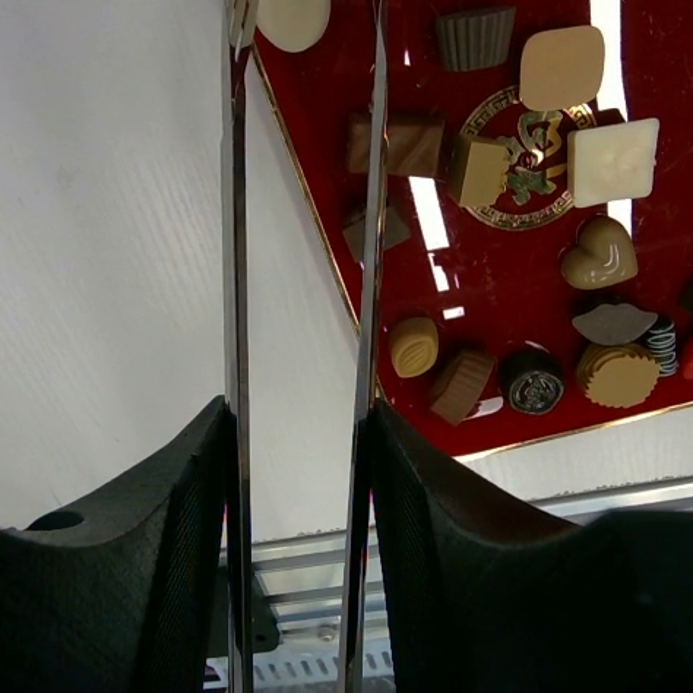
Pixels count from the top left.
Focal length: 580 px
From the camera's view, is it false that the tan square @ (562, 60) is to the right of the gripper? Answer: no
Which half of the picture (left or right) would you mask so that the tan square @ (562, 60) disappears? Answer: right
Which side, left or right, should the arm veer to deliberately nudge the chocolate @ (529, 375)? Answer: right
